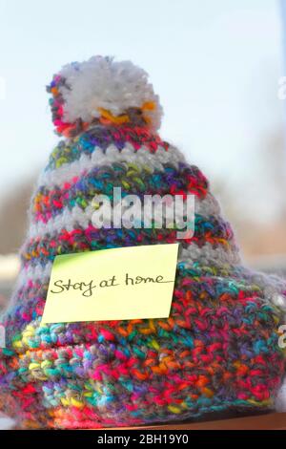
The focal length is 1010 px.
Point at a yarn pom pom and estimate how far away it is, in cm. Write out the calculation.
Position in the image: (102, 96)
Edges: (48, 91), (157, 96)
Apparent span = √((157 − 48)² + (96 − 91)²) = 109 px
Real span ≈ 6.9 cm
Distance = focal length × real span ÷ apparent span = 1010 × 6.9 ÷ 109 = 63.9 cm
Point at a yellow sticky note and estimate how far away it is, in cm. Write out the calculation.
Position in the image: (112, 285)
Edges: (47, 296), (174, 272)
Apparent span = √((174 − 47)² + (296 − 272)²) = 129 px
Real span ≈ 7.5 cm
Distance = focal length × real span ÷ apparent span = 1010 × 7.5 ÷ 129 = 58.7 cm
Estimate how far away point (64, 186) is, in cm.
60.8
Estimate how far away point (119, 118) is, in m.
0.62
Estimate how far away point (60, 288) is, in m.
0.59
